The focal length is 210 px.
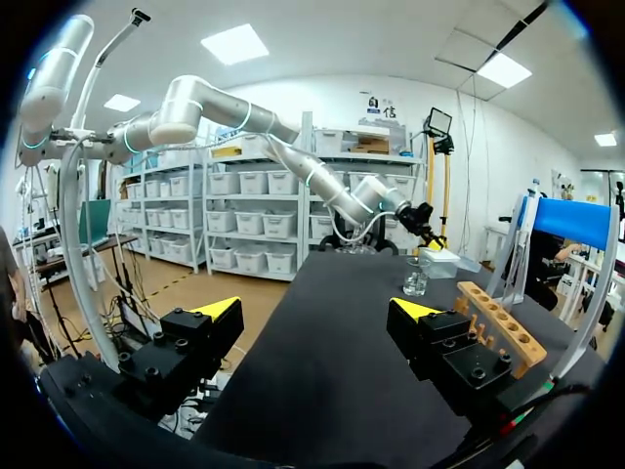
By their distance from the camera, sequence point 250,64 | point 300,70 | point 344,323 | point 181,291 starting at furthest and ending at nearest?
1. point 300,70
2. point 250,64
3. point 181,291
4. point 344,323

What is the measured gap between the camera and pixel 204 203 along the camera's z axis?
2105mm

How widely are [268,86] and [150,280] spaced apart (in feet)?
9.60

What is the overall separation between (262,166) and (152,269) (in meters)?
2.07

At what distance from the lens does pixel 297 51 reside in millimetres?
1669

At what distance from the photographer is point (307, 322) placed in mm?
351

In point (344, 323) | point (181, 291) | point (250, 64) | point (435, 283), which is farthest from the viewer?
point (250, 64)

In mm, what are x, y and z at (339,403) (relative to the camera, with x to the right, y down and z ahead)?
(27, 204, 176)

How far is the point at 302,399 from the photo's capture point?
0.596 ft

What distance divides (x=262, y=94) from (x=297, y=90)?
497mm

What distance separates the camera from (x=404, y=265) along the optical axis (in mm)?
658

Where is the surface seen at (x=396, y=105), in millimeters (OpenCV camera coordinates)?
(1007, -1542, 2098)

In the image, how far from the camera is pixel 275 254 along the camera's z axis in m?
2.09

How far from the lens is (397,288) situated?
19.29 inches

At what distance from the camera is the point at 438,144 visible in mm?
1782

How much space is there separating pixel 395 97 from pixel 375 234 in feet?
5.99

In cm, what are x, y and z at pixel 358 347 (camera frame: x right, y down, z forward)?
(6.7, 18.7, 28.2)

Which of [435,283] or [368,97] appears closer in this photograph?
[435,283]

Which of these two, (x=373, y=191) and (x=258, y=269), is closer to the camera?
(x=373, y=191)

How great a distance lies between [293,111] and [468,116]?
2399 millimetres

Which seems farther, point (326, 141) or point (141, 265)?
point (141, 265)

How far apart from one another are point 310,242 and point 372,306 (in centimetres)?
159.2

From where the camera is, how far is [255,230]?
79.77 inches
